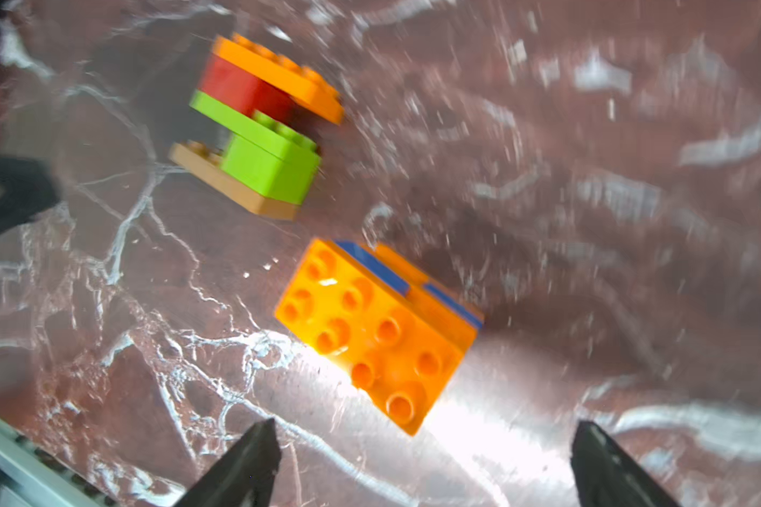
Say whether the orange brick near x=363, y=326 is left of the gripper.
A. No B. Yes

B. Yes

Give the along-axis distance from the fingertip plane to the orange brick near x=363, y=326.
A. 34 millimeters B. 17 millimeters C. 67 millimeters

A. 34 millimeters

